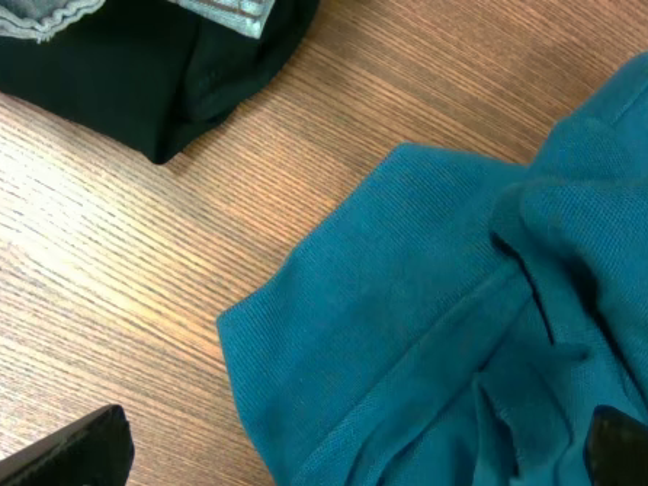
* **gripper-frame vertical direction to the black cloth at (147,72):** Up
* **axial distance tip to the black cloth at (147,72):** 9.6 cm
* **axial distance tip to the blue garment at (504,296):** 10.8 cm
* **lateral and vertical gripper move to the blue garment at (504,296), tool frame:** Right by 6.3 cm and down by 3.1 cm
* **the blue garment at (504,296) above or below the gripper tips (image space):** Above
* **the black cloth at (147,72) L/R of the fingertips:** Left
